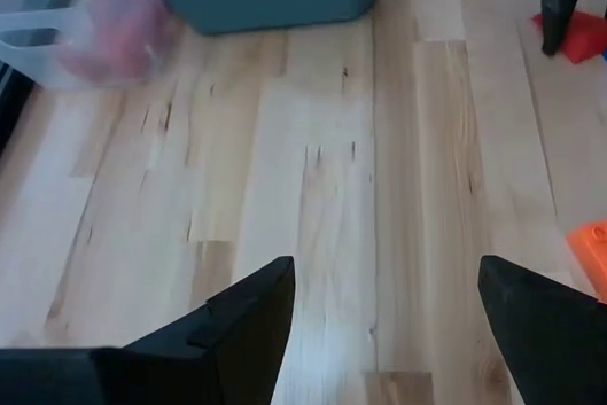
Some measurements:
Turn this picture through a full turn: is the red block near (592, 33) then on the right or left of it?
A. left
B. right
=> B. right
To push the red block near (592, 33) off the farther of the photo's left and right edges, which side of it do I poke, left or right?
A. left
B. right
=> B. right
